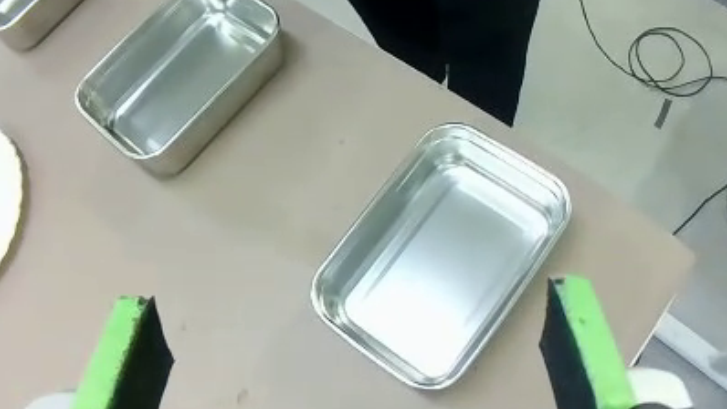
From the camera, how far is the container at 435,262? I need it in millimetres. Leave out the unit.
503

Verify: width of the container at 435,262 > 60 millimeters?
Yep

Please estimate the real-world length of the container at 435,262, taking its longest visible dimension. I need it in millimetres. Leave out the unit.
185

